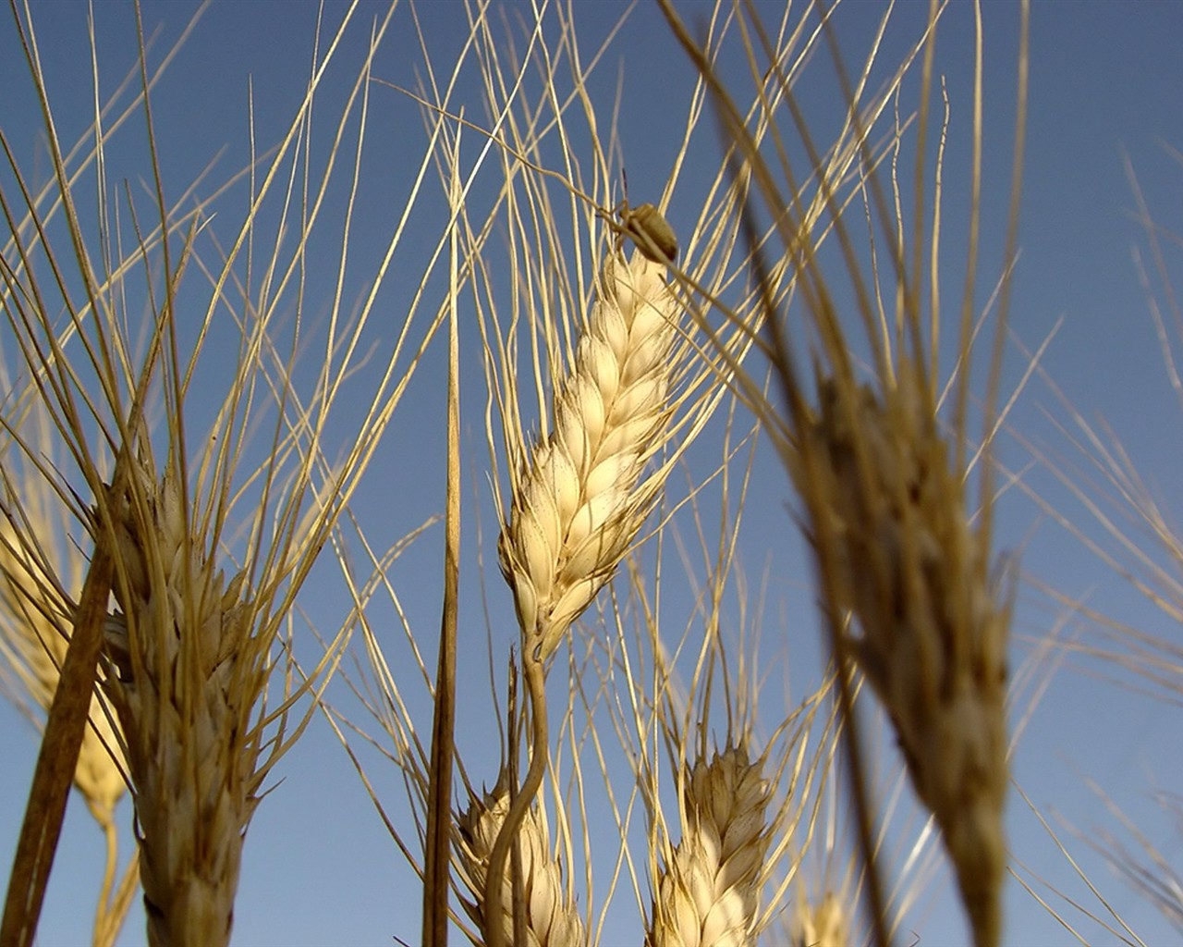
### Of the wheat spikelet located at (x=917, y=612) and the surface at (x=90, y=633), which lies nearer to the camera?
the wheat spikelet located at (x=917, y=612)

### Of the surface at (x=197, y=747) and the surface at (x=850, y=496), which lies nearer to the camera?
the surface at (x=850, y=496)

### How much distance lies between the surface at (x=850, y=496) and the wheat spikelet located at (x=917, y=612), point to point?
16 millimetres

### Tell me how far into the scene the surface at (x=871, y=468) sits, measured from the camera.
203 millimetres

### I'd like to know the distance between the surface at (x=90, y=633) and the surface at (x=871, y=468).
133 millimetres

